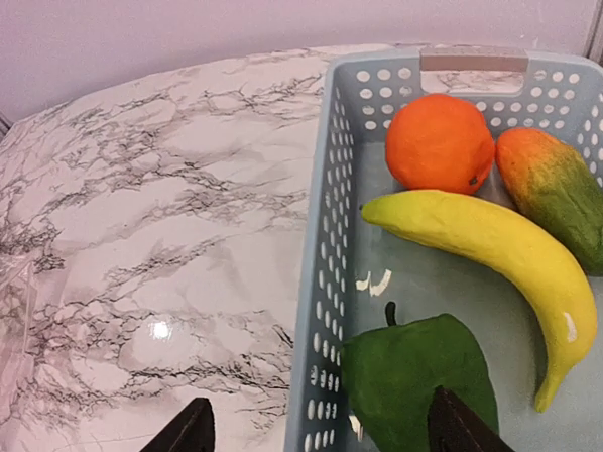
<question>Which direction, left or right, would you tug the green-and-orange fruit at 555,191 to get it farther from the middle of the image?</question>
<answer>Right.</answer>
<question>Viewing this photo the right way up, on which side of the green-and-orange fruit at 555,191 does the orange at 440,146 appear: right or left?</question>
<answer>Left.</answer>
